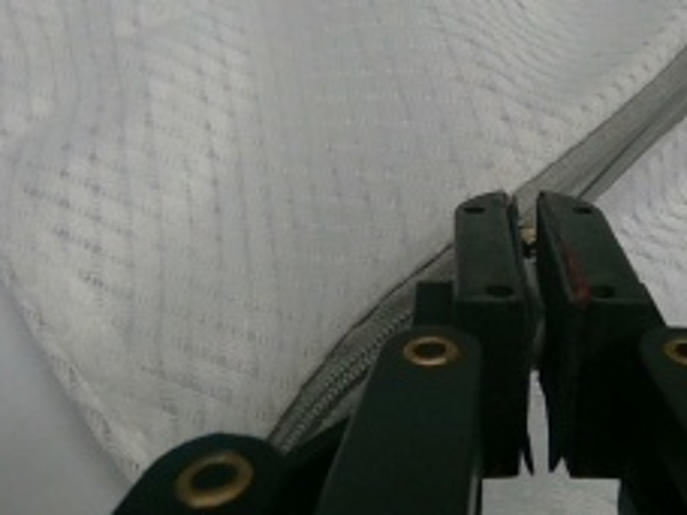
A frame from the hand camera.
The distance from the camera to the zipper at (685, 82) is 18.0 centimeters.
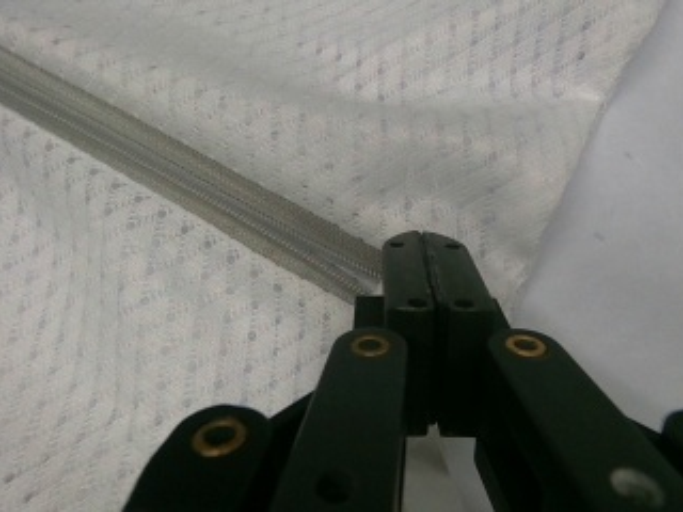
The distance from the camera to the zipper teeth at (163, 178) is 11.2 centimeters.
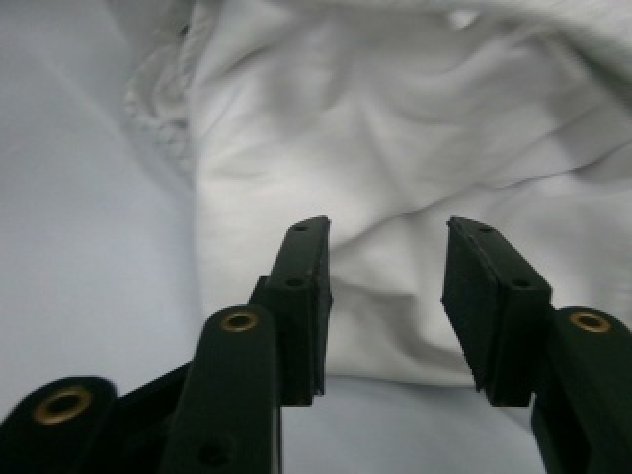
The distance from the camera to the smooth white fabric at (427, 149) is 16.7 centimeters.
